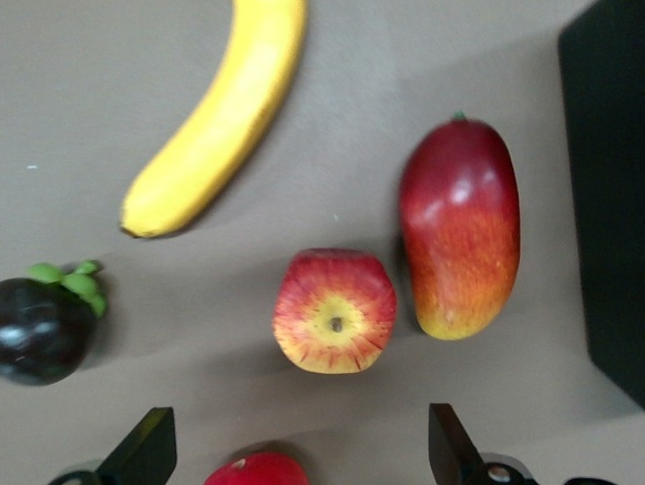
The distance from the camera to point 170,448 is 145 mm.
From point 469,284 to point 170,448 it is 153 mm.
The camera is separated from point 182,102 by 252 mm.
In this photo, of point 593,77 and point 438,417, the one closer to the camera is point 438,417.
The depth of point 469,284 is 216 mm.
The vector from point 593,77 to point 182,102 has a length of 224 mm.
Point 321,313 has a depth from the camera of 210 mm.
